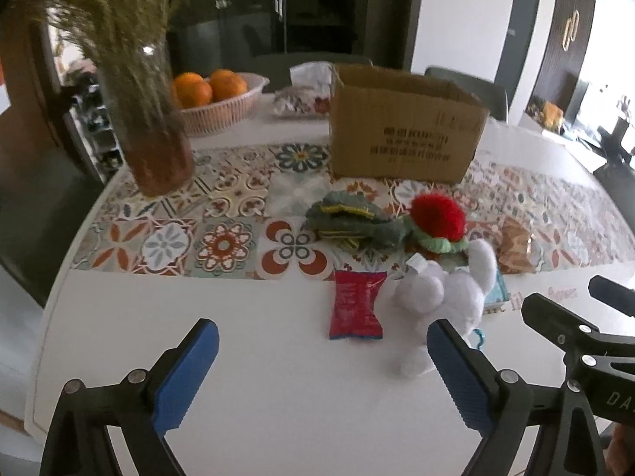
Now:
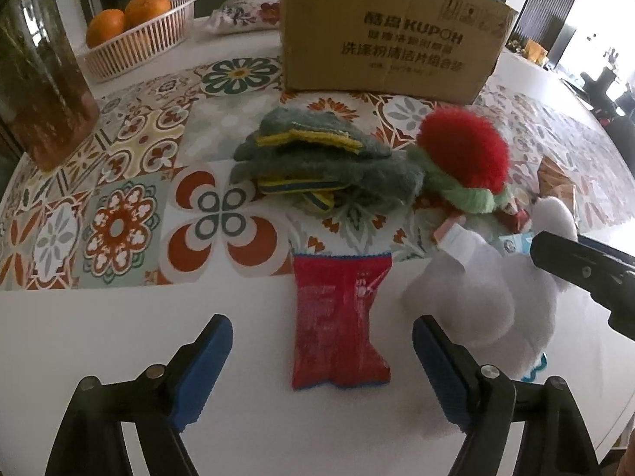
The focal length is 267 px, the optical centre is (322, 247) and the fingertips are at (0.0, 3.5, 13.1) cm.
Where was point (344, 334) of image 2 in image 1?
[359, 309]
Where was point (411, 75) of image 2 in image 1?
[415, 166]
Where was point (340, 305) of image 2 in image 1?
[358, 297]
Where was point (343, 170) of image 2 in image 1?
[364, 227]
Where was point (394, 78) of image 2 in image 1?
[404, 168]
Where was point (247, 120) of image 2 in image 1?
[309, 193]
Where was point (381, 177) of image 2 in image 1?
[383, 232]
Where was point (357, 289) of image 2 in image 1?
[367, 289]
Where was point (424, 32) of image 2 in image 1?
[422, 137]
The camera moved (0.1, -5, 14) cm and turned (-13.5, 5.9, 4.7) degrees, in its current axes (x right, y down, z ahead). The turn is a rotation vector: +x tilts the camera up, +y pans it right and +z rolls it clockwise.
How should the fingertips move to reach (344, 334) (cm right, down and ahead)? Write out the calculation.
Match in image 1: (359, 309)
Lens distortion: small
Without the rotation = (359, 309) rotated by (13.5, -5.9, -4.7) degrees = (333, 243)
Disparity in y = 243 - 334 = -91 px
Pixels from centre = 243 - 247 = -4 px
Depth = (focal length · move down - pixels from centre · move ahead) / disparity = (267 · (-5) - (-4) · 14) / (-91) = (-1335 - (-56)) / (-91) = -1279 / (-91) = 14.1 cm
Right of the camera ≈ 1.2 cm
Down from the camera ≈ 4.8 cm
Offset = (right, down, depth) - fingertips = (1.2, 4.8, 14.1) - (0.0, 3.5, 13.1) = (1.2, 1.3, 1.0) cm
Between the fingers? maybe
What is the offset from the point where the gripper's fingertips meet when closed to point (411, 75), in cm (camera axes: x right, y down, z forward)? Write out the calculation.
Match in image 1: (415, 166)
Lens distortion: too large to triangulate
Depth ≈ 22.5 cm
Right of the camera ≈ 9.3 cm
Down from the camera ≈ -17.9 cm
Offset = (right, down, depth) - fingertips = (9.3, -17.9, 22.5) - (0.0, 3.5, 13.1) = (9.3, -21.4, 9.4) cm
Between the fingers? no
